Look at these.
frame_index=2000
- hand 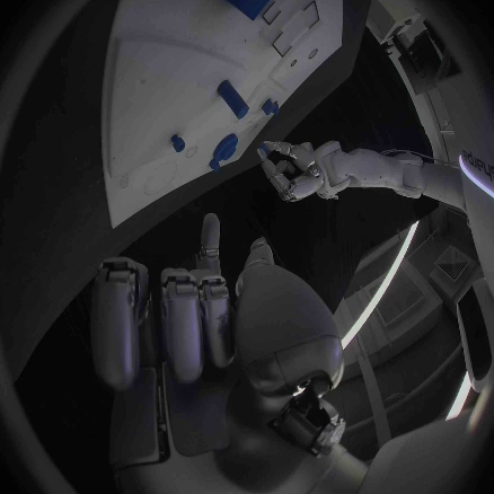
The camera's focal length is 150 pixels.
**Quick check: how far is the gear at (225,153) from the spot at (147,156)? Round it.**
0.19 metres

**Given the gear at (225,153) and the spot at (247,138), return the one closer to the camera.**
The gear at (225,153)

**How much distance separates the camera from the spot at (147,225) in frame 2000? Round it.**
0.29 metres

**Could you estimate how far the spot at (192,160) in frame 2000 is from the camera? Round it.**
0.24 metres

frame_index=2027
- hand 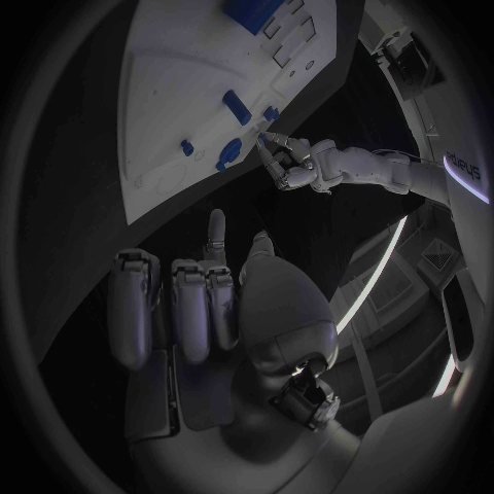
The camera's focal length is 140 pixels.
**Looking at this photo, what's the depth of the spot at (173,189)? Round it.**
0.24 metres

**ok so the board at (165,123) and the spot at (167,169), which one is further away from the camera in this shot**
The spot at (167,169)

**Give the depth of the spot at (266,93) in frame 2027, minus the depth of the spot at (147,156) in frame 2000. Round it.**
0.06 metres

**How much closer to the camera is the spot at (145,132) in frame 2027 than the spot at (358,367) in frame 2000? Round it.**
1.84 metres

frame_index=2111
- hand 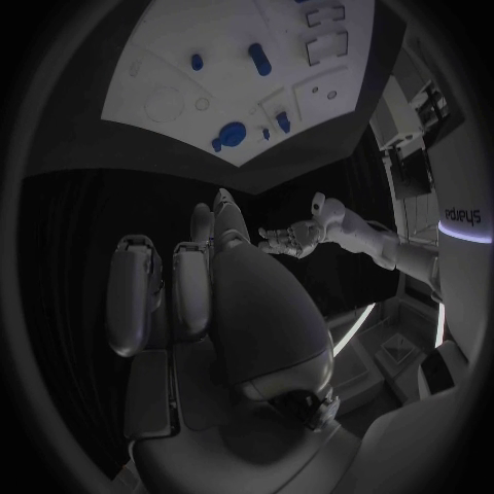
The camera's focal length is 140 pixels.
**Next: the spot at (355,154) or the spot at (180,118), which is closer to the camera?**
The spot at (180,118)

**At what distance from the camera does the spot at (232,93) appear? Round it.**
0.17 metres

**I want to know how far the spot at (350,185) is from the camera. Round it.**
0.95 metres

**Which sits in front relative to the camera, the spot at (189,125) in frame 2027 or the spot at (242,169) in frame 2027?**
The spot at (189,125) in frame 2027

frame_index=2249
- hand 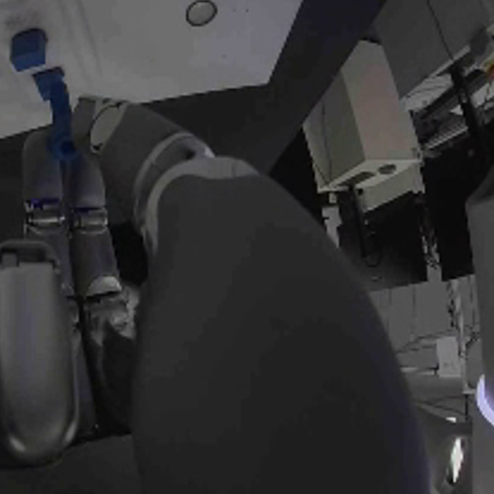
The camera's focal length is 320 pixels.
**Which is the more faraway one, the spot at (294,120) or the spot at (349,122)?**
The spot at (349,122)

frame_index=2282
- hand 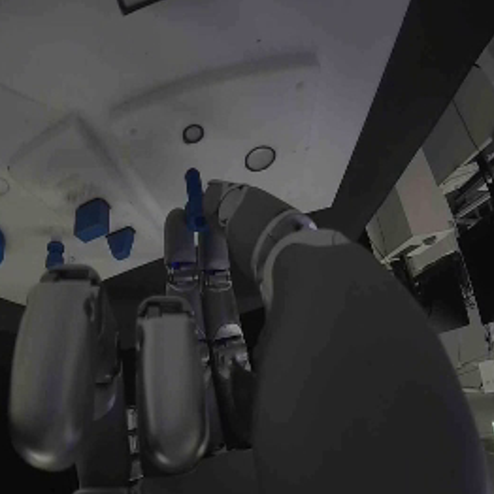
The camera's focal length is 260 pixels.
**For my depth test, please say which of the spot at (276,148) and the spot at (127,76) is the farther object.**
The spot at (276,148)

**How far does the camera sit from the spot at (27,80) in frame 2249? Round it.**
0.19 metres

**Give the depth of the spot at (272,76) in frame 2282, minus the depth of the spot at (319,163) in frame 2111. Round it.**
-0.45 metres

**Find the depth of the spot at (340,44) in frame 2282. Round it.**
0.12 metres

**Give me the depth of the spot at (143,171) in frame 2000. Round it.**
0.16 metres

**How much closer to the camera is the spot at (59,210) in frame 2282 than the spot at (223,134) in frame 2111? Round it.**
0.10 metres

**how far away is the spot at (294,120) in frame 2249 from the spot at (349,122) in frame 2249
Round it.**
1.12 metres

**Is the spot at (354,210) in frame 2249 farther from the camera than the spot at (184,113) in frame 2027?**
Yes

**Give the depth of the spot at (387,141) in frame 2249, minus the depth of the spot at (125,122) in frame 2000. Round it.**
1.43 metres

